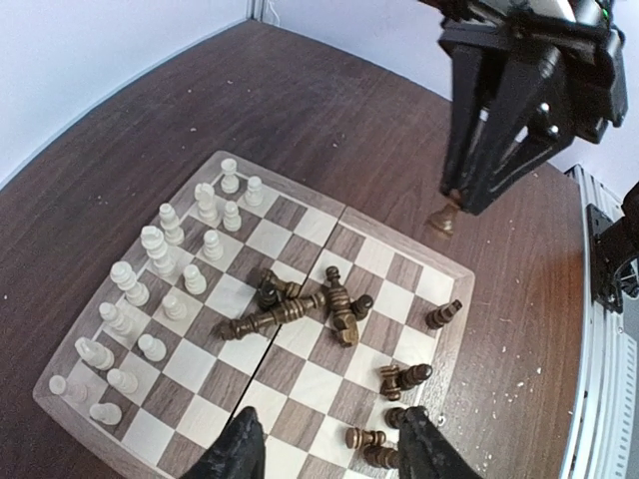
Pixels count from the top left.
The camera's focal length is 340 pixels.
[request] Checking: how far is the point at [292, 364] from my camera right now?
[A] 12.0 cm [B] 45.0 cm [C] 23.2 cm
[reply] C
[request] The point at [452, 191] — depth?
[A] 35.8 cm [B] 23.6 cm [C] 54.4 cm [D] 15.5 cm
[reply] D
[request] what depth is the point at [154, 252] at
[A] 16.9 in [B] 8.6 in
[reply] B
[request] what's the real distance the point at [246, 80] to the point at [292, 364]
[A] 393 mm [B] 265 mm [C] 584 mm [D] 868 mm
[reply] A
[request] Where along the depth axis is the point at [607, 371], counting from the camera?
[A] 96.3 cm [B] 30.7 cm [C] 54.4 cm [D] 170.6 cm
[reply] B
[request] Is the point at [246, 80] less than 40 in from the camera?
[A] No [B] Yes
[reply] B
